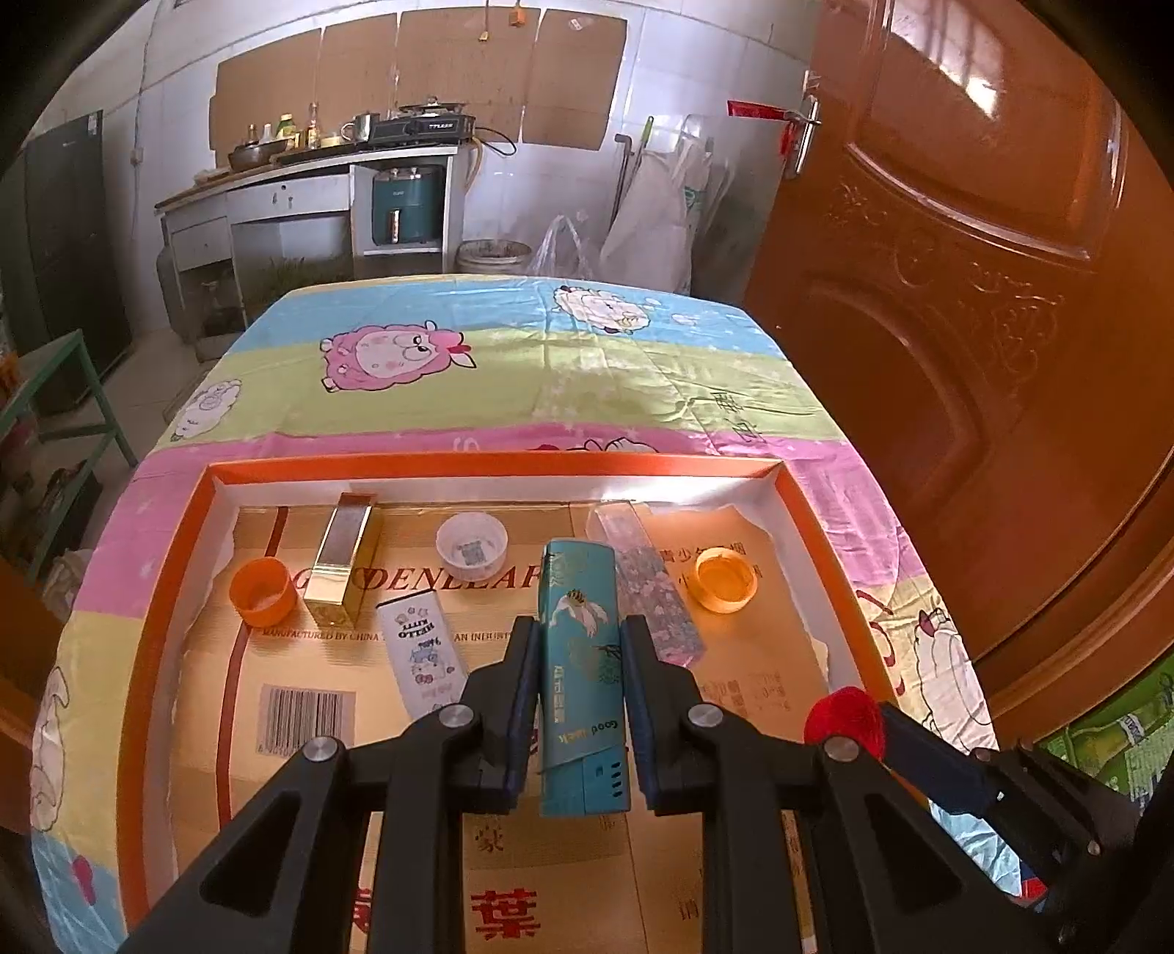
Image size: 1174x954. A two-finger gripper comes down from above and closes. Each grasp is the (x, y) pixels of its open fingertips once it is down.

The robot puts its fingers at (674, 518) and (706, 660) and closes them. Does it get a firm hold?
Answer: No

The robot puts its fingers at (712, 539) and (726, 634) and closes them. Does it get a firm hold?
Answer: Yes

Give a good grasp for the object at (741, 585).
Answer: [[676, 548], [762, 619]]

